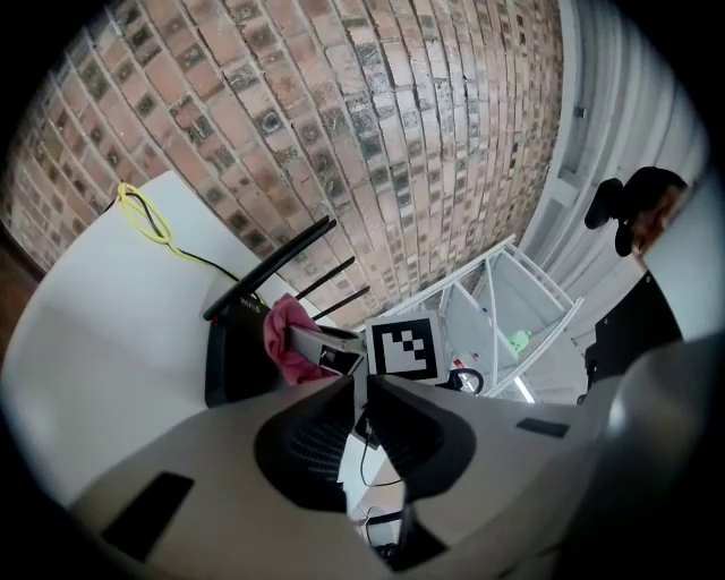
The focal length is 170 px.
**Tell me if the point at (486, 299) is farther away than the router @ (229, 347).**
yes

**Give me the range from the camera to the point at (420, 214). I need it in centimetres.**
56.2cm

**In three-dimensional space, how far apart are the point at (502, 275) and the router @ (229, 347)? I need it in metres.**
1.449m

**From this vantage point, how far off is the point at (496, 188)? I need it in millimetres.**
601mm

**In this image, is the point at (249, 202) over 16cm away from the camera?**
yes

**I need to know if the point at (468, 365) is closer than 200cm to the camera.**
yes

